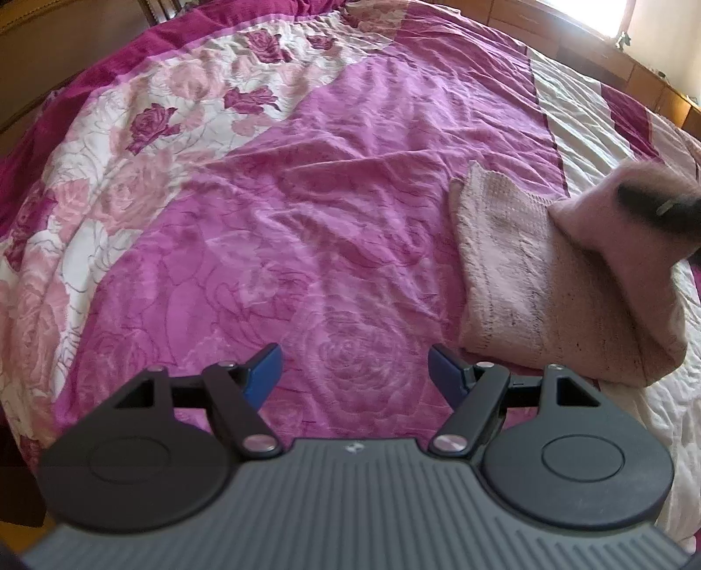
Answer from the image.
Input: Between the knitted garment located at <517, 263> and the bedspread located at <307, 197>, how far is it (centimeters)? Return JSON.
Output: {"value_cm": 21.2}
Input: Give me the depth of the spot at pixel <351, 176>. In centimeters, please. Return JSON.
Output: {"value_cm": 33.2}
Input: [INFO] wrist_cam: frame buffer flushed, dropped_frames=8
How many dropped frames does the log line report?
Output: The log line reports 8 dropped frames.
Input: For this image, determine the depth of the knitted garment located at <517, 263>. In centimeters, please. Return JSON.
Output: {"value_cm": 27.0}
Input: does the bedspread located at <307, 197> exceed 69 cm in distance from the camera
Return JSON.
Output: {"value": false}
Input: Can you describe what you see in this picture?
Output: Your gripper is in front of a bed covered in a magenta, pink and white floral spread, with a pale pink knitted item partly folded on the right and wooden furniture near a bright window behind.
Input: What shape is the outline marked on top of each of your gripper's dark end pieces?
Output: Oval
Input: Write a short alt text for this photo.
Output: A robot gripper faces a pink knitted garment lying on a floral bedspread.
